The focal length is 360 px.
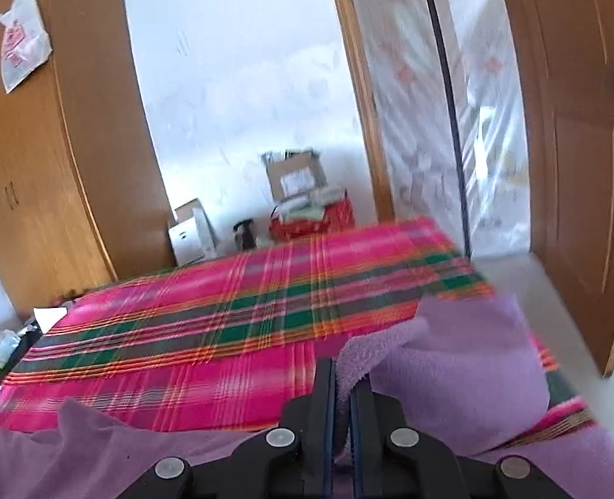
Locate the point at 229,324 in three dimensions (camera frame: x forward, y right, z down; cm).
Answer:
(43.1, -9.8, 9.1)

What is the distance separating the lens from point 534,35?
3.553 ft

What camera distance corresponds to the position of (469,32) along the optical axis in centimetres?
140.8

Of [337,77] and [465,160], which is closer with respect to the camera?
[337,77]

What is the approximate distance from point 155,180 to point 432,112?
137.1 centimetres

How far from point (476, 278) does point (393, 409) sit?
336mm

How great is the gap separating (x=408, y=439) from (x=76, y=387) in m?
0.464

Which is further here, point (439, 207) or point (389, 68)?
point (439, 207)

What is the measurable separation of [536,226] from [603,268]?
82.0 centimetres

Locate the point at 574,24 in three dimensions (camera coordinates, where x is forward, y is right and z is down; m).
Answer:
(0.720, 0.815, -0.744)

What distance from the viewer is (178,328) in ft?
1.481

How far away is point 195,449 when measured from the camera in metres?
0.238

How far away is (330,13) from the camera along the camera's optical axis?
1238 mm

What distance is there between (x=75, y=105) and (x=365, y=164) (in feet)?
3.935

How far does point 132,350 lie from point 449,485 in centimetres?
46.0

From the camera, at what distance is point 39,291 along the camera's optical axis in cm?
125.8

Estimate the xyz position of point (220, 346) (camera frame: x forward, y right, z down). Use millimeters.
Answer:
(387, -100, 109)

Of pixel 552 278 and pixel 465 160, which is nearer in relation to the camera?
pixel 552 278

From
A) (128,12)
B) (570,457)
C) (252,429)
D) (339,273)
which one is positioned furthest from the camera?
(128,12)

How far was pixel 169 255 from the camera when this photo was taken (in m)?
1.564

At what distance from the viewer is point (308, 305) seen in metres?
0.424

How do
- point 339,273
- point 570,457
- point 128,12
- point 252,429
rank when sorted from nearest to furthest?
point 570,457, point 252,429, point 339,273, point 128,12

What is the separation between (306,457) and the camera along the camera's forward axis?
0.076m
